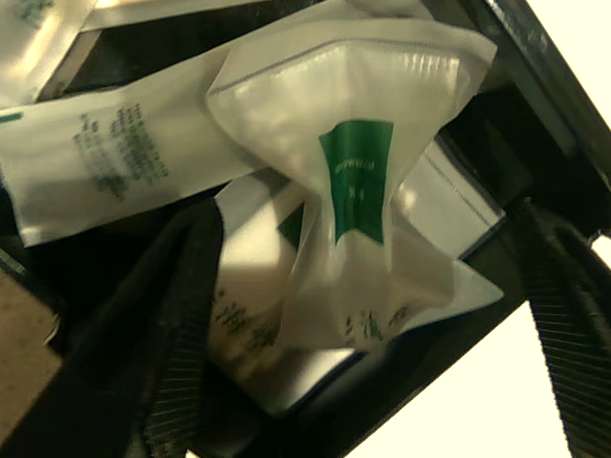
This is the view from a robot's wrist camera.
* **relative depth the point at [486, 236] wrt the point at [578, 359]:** 3 in
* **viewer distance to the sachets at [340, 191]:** 5 in
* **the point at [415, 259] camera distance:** 6 in
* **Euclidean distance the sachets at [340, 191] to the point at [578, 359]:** 3 in
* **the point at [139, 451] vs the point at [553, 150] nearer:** the point at [139, 451]
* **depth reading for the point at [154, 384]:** 3 in
